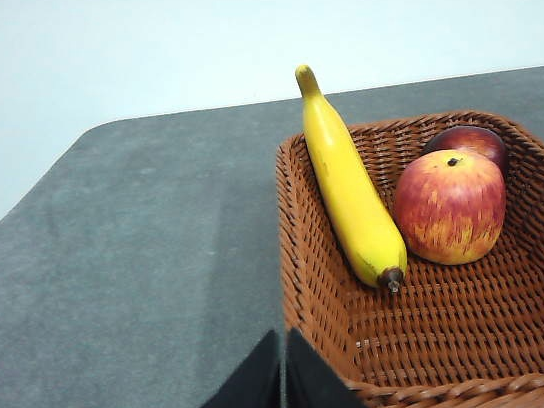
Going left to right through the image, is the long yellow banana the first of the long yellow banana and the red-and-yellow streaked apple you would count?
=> yes
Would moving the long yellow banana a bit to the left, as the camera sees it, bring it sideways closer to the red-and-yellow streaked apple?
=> no
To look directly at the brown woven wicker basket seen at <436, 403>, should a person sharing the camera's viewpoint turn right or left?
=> right
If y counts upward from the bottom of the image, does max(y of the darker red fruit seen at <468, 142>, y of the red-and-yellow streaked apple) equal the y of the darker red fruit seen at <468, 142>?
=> yes
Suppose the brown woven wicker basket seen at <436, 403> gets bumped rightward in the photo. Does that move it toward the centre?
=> no
